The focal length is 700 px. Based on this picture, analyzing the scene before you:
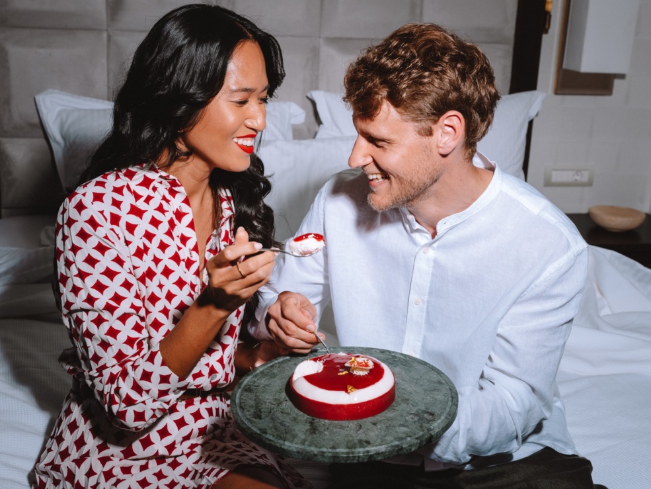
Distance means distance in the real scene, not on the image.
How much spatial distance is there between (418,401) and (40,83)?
2.17 metres

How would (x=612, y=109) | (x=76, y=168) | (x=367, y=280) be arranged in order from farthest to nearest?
(x=612, y=109), (x=76, y=168), (x=367, y=280)

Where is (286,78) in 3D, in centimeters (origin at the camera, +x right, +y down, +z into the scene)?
(-16, -66, 282)

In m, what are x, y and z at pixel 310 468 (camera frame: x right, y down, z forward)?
(-0.03, 0.48, 1.52)

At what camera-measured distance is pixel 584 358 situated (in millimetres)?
1984

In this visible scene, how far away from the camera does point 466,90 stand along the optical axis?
1.42 m

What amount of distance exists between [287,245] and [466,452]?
0.49 meters

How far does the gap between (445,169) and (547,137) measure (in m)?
1.91

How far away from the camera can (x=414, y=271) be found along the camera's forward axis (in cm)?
150

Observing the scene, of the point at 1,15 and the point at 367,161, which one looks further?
the point at 1,15

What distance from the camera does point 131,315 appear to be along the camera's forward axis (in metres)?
1.21

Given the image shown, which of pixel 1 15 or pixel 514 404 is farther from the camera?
pixel 1 15

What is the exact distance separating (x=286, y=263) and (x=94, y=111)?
1214 mm

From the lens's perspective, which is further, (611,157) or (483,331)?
(611,157)

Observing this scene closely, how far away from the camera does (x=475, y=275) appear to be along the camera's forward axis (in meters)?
1.45

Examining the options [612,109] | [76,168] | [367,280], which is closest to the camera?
[367,280]

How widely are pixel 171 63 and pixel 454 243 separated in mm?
670

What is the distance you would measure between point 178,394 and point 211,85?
0.58 meters

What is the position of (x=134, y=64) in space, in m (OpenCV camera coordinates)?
(-0.38, -0.36, 1.41)

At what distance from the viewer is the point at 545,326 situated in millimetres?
1364

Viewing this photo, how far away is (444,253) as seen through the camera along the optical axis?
1.48 m

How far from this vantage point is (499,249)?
1432 mm

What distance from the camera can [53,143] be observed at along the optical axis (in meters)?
2.54
